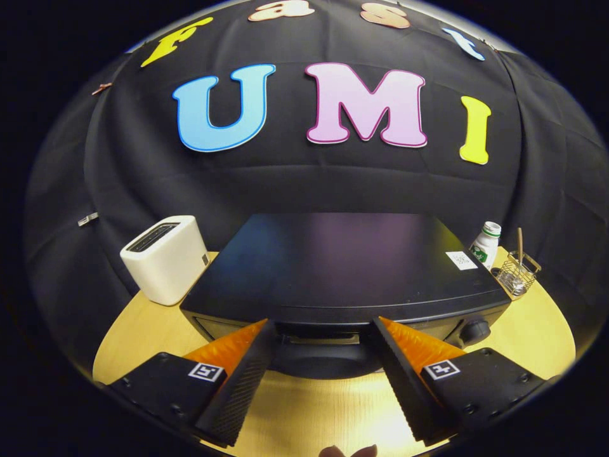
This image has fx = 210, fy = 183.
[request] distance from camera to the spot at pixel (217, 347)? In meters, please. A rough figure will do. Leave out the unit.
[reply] 0.09
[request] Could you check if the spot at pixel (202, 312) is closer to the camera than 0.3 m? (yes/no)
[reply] yes
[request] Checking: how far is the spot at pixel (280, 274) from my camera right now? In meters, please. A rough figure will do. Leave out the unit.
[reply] 0.19
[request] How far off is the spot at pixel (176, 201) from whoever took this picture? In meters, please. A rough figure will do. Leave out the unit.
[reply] 0.62
